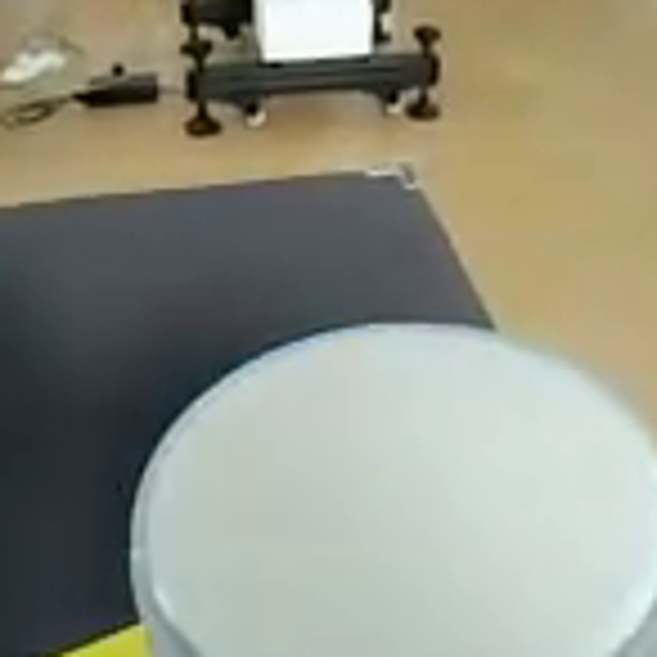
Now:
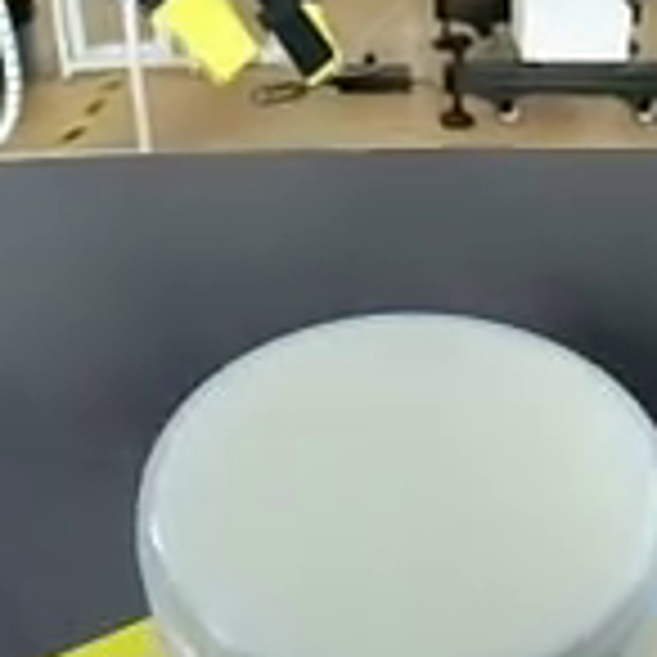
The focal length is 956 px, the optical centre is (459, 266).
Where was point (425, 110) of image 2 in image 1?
[171, 119]
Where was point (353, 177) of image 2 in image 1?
out of view
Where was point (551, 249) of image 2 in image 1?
[165, 303]
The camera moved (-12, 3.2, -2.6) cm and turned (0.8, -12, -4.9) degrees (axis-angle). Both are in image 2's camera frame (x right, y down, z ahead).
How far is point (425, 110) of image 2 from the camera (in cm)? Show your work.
Match in image 1: (171, 119)
Lens distortion: too large to triangulate
Estimated depth ≈ 263.0 cm
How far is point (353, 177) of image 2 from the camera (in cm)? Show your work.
Match in image 1: out of view, so can't triangulate
Estimated depth ≈ 68.6 cm
